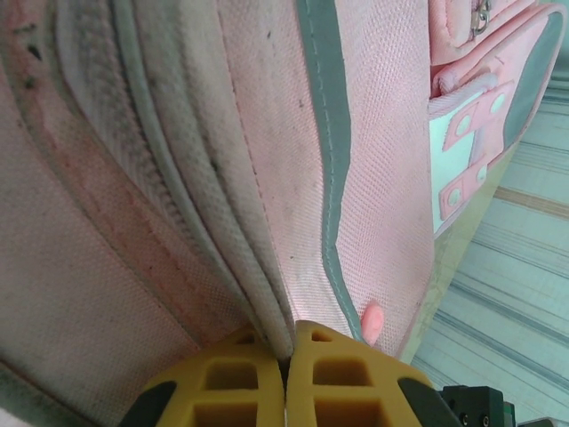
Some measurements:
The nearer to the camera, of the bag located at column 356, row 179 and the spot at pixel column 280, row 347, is the spot at pixel column 280, row 347.
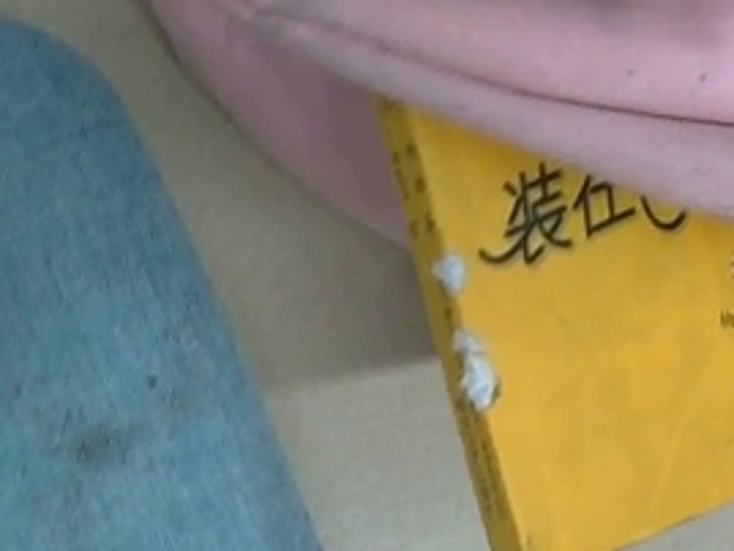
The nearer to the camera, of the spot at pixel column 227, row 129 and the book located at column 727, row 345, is the book located at column 727, row 345.
